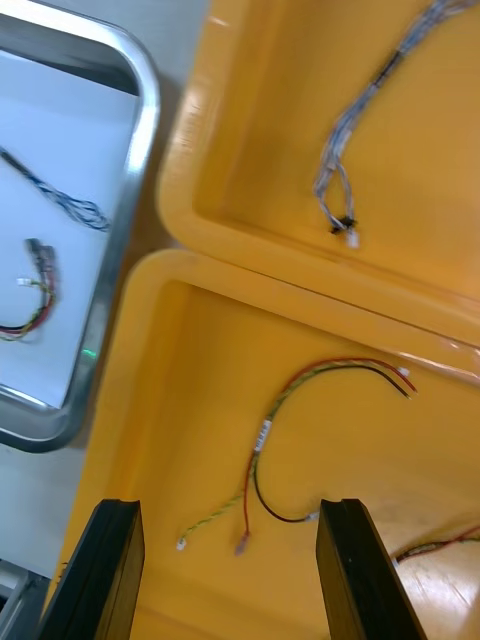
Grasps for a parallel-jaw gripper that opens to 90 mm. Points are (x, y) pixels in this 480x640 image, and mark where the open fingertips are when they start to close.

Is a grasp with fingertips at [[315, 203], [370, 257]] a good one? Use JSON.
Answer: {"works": false, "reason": "slips"}

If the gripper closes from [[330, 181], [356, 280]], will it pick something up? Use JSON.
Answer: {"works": false, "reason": "slips"}

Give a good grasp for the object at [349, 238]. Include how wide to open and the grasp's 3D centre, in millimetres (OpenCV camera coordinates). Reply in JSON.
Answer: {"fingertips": [[308, 229], [378, 231]], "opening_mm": 40, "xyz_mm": [66, -52, 232]}

